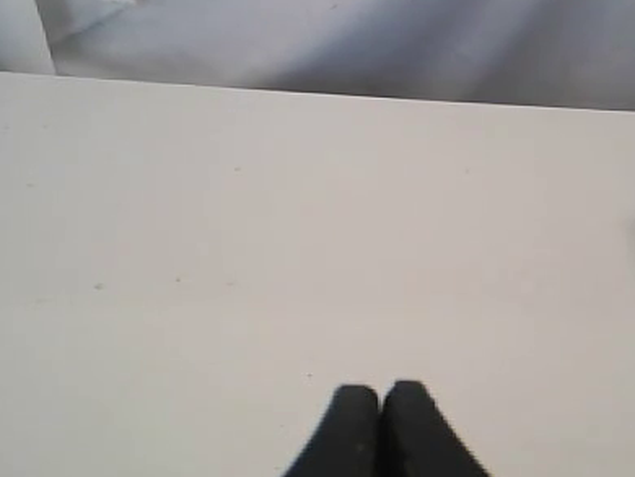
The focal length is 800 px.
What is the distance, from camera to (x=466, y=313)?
43.4cm

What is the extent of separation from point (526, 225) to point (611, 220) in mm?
59

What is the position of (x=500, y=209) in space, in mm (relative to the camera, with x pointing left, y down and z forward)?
(-122, -20, 529)

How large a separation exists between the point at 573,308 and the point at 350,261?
13.1 centimetres

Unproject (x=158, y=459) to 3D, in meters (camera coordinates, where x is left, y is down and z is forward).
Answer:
(0.068, 0.095, 0.348)

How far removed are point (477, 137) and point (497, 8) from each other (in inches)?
10.68

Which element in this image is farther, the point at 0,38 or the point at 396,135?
the point at 0,38

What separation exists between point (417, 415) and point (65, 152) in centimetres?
53.4

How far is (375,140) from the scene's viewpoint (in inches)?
24.29

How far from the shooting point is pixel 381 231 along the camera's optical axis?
504 mm

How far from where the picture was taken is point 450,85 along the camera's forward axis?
2.890ft

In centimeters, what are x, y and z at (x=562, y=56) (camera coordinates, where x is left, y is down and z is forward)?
(-26.5, -19.7, 85.7)

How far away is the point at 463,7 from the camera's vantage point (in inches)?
32.73

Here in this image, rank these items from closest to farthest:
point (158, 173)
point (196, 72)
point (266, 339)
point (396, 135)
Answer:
point (266, 339) → point (158, 173) → point (396, 135) → point (196, 72)

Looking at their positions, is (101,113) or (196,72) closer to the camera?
(101,113)

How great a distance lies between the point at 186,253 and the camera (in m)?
0.482

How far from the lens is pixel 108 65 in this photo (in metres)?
0.897

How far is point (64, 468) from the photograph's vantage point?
0.345 meters

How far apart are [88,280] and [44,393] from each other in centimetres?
9.0

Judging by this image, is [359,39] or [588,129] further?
[359,39]

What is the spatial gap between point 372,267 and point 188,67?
19.32 inches

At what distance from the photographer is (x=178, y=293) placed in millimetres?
448

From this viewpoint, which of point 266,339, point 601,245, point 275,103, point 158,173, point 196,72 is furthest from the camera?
point 196,72
